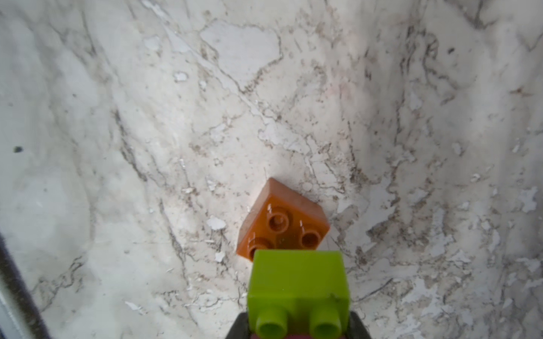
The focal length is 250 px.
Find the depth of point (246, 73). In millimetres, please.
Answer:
About 110 mm.
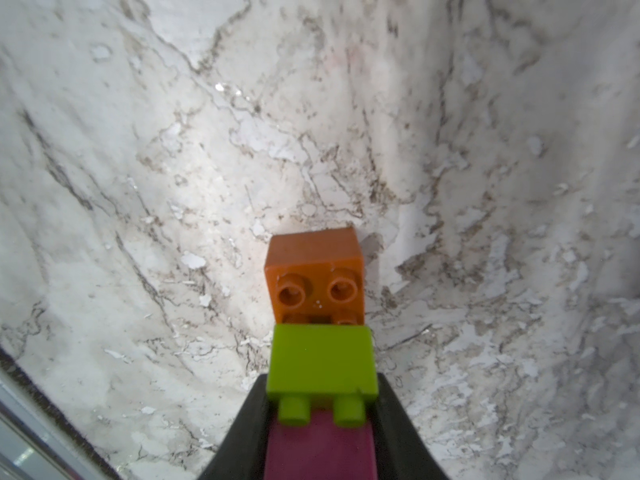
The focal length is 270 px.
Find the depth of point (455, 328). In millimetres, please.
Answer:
About 128 mm.
